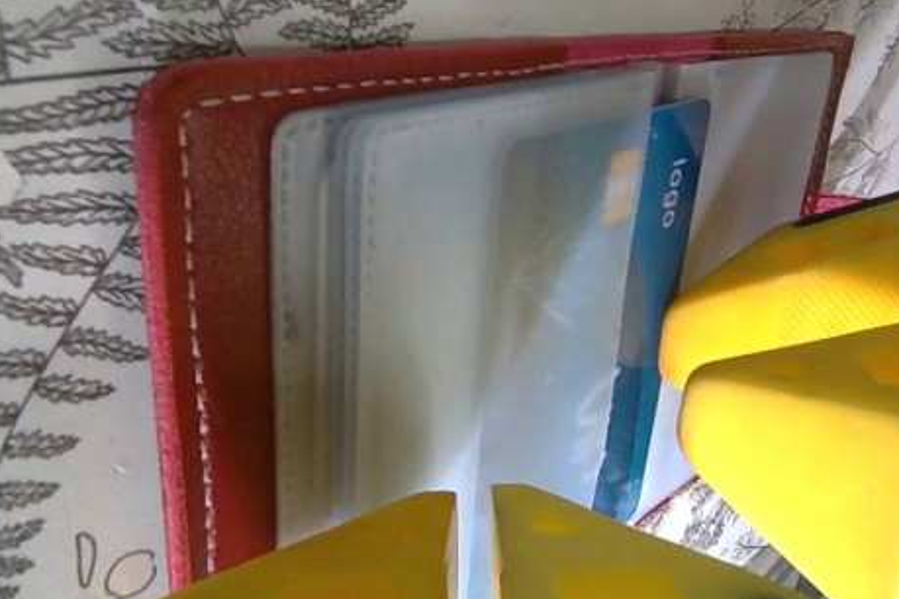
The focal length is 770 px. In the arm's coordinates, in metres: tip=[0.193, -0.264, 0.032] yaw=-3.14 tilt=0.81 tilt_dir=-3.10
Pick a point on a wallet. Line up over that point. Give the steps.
Wallet: pixel (212, 161)
Where the gripper would land: (407, 478)
Offset right in the image ≈ -0.020 m
Offset up in the image ≈ 0.048 m
Image right, in the arm's axes = (cos(yaw), sin(yaw)) = (cos(-3.14), sin(-3.14)) = (-1.000, -0.002)
Image up, in the arm's axes = (-sin(yaw), cos(yaw)) = (0.002, -1.000)
Move = offset right × image right + offset up × image up = -0.020 × (-1.000, -0.002) + 0.048 × (0.002, -1.000) = (0.020, -0.048) m
Goal = tip + move = (0.193, -0.264) + (0.020, -0.048) = (0.213, -0.312) m
Length of the move = √(0.020² + (-0.048)²) = 0.052 m
Lined up before the move (within 0.02 m)? 0.052 ≥ 0.02, so no
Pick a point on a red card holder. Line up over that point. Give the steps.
Red card holder: pixel (208, 116)
Where the gripper would land: (407, 478)
Offset right in the image ≈ -0.019 m
Offset up in the image ≈ 0.053 m
Image right, in the arm's axes = (cos(yaw), sin(yaw)) = (cos(-3.14), sin(-3.14)) = (-1.000, -0.002)
Image up, in the arm's axes = (-sin(yaw), cos(yaw)) = (0.002, -1.000)
Move = offset right × image right + offset up × image up = -0.019 × (-1.000, -0.002) + 0.053 × (0.002, -1.000) = (0.019, -0.053) m
Goal = tip + move = (0.193, -0.264) + (0.019, -0.053) = (0.212, -0.317) m
Length of the move = √(0.019² + (-0.053)²) = 0.056 m
Lined up before the move (within 0.02 m)? 0.056 ≥ 0.02, so no
